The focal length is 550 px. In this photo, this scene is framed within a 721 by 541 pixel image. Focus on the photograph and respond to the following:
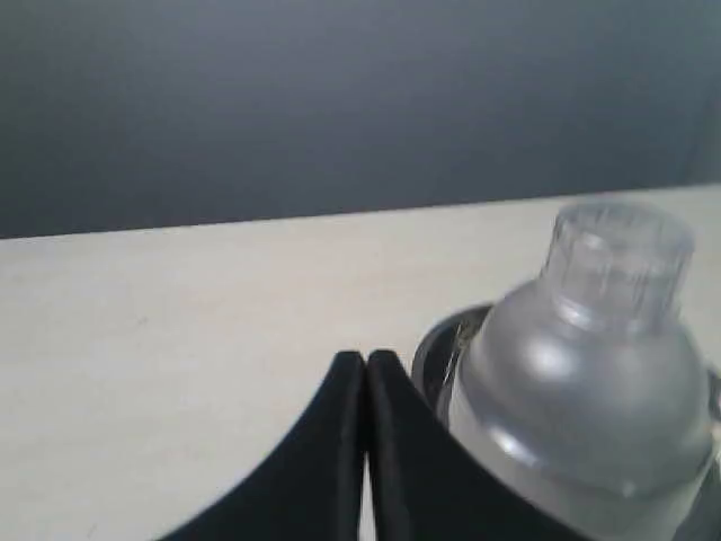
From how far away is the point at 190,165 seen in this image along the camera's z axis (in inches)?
34.70

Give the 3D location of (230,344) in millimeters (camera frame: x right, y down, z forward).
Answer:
(-105, 81, 456)

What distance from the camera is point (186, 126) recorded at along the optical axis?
853 mm

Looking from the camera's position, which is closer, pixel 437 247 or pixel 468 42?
pixel 437 247

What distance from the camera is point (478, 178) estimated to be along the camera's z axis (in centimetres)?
101.2

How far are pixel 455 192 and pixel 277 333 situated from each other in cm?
62.0

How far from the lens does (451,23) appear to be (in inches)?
34.41

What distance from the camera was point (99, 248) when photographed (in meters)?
0.604

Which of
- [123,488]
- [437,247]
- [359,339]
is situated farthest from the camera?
[437,247]

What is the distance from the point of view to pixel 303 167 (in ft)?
3.036

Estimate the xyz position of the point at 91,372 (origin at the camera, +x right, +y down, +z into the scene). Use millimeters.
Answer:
(-198, 94, 417)

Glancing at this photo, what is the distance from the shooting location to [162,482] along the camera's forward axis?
32.9 centimetres

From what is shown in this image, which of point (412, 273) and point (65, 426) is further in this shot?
point (412, 273)

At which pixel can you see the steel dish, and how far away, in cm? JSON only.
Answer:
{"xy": [433, 349], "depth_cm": 40.5}

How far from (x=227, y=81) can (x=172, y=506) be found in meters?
0.659

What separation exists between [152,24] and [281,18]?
17.9 cm

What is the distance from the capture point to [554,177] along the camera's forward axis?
3.443 feet

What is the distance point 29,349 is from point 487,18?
77.8cm

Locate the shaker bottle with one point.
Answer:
[586, 382]
